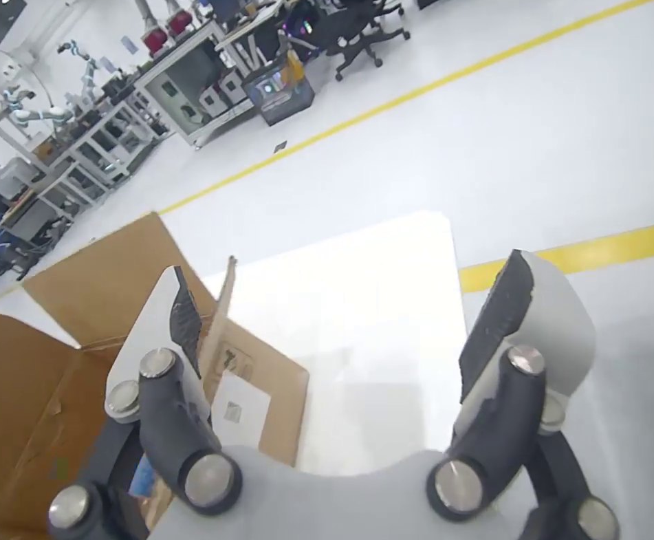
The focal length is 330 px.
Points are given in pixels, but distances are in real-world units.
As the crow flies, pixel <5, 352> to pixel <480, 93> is 2.0 m.
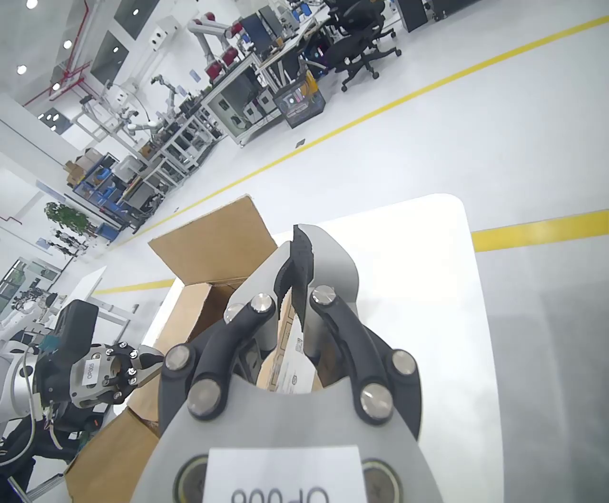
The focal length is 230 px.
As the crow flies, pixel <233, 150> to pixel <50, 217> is 5.2 m.
